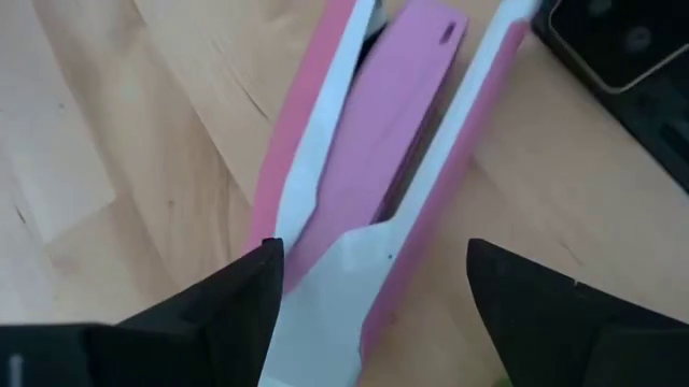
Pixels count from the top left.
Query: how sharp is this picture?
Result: a bit soft and blurry
Query: Who's farther from the camera here, the spot at column 376, row 184 or point column 48, row 96? Answer in JSON.
Result: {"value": "point column 48, row 96"}
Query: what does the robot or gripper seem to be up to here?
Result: it looks like the open gripper is moving in around a long item, maybe to pick it up.
Query: Checking: how far is point column 605, row 231 from my camera right now in inches? No need to be exact. Answer in JSON.
Result: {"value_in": 5}
Query: Along the viewing direction, how far away is point column 533, row 252 in inches? No need to be exact. Answer in JSON.
Result: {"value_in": 5}
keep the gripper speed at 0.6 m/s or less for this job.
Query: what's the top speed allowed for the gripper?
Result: the gripper can go up to 0.6 m/s.
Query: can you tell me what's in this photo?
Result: two dark gripper fingers are open over a light wood surface, with a long purple, pink and pale blue object between them, part of a black item at the top right and a bit of green at the bottom edge.
